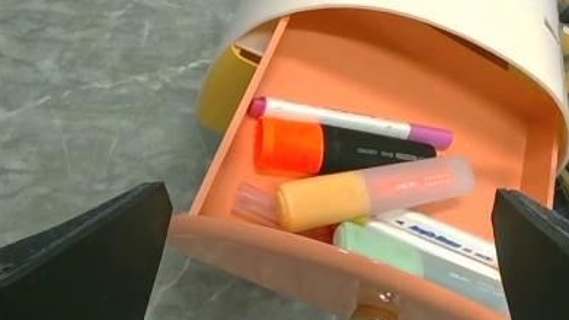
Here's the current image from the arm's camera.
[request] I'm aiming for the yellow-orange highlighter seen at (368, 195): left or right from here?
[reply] right
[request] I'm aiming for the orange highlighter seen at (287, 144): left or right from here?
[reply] left
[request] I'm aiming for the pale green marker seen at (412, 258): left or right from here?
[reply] right
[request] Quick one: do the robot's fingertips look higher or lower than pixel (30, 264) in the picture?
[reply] In the picture, the robot's fingertips appear higher than pixel (30, 264).
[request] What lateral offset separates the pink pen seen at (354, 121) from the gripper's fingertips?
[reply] It's 0.6 cm to the right.
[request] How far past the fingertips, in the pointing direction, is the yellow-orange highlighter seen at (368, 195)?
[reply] I'd say 7.4 cm.
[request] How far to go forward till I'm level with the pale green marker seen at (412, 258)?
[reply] Around 5.0 cm to go.
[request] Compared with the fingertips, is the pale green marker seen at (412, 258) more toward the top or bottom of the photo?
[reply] The pale green marker seen at (412, 258) is nearer the bottom of the photo than the fingertips.
